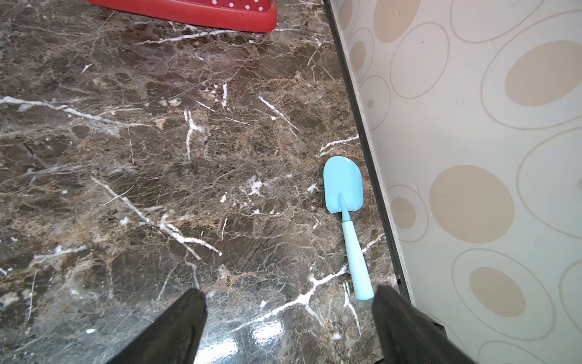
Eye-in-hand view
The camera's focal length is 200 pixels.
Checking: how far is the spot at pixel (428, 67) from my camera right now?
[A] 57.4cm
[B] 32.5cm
[B] 32.5cm
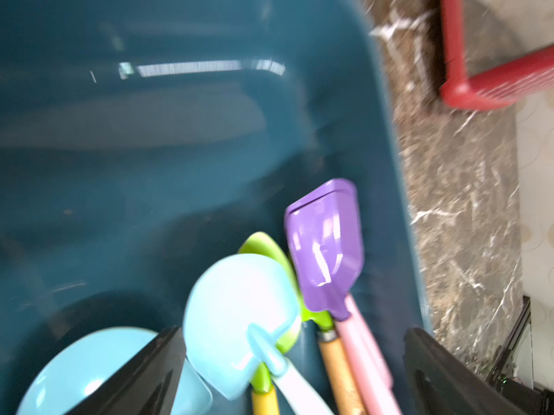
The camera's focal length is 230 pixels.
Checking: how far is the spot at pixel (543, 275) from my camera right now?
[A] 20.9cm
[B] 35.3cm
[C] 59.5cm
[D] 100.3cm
[C] 59.5cm
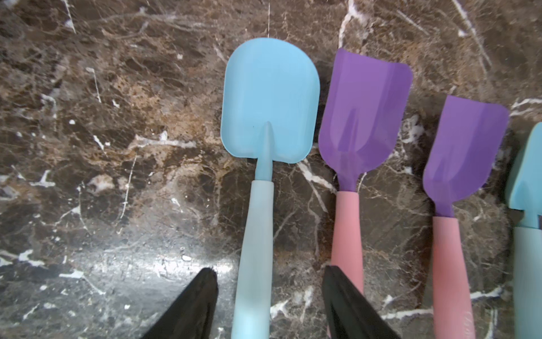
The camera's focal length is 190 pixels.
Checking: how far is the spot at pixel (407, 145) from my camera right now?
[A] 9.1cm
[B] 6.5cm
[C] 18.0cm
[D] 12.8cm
[C] 18.0cm
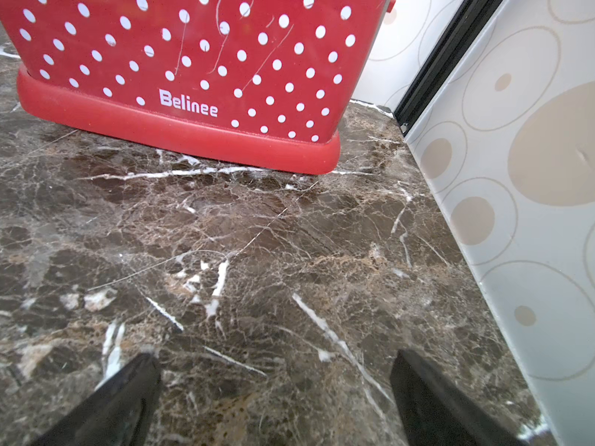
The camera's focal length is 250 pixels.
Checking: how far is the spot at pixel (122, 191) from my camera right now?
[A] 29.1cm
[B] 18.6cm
[B] 18.6cm
